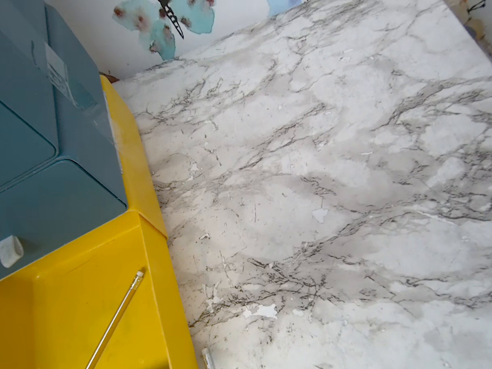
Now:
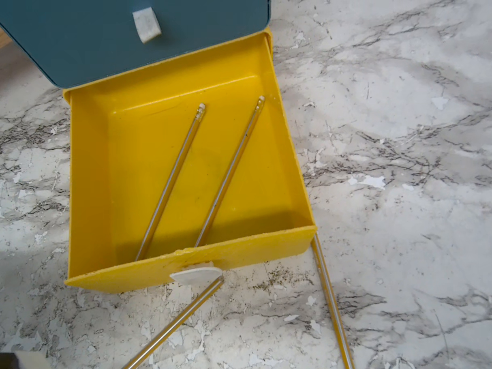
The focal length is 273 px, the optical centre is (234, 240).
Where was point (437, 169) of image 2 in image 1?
[324, 288]
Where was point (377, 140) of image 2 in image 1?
[266, 265]
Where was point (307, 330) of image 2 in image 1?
out of view
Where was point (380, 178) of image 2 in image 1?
[272, 306]
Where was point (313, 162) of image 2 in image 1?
[211, 298]
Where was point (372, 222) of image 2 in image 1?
[267, 357]
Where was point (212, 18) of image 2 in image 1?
[72, 222]
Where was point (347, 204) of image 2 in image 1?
[244, 340]
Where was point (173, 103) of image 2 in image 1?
[88, 257]
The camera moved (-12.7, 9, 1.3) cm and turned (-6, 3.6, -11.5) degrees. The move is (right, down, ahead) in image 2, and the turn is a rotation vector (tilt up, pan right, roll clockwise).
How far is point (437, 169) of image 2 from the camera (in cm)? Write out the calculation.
Same point in image 1: (324, 288)
Lens distortion: small
Without the rotation = (324, 288) rotated by (6, -3.6, 11.5) degrees = (296, 273)
Parallax in x = 296 - 437 = -141 px
Pixels from centre = 296 - 234 = 62 px
Depth = (focal length · move right - pixels from centre · move ahead) / parallax = (273 · (-12.7) - 62 · 1.3) / (-141) = (-3467.1 - 80.6) / (-141) = -3547.7 / (-141) = 25.2 cm
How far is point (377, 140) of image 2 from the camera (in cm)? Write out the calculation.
Same point in image 1: (266, 265)
Lens distortion: small, but non-square pixels can throw off triangulation
Estimated depth ≈ 26.8 cm
